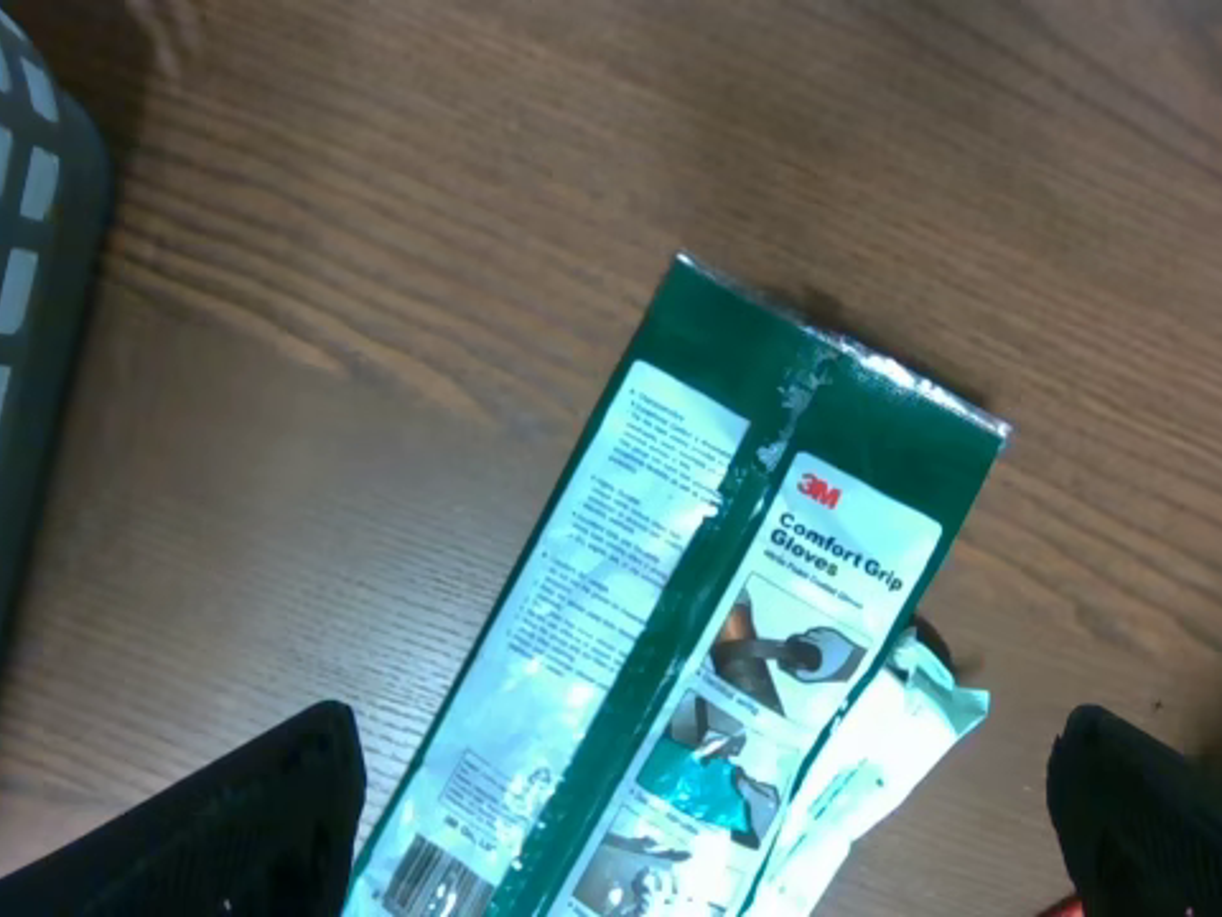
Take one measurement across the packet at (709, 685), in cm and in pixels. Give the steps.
Real size ≈ 12.9 cm
Edges: (510, 580), (821, 744)
Size in the image = √((821 − 510)² + (744 − 580)²) = 352 px
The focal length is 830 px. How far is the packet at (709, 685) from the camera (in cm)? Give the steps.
Distance = focal length × real size ÷ size in the image = 830 × 12.9 ÷ 352 = 30.4 cm
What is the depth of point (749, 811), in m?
0.291
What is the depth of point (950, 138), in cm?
32.2
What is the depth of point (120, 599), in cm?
30.8
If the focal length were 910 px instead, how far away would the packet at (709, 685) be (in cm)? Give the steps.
Distance = focal length × real size ÷ size in the image = 910 × 12.9 ÷ 352 = 33.3 cm
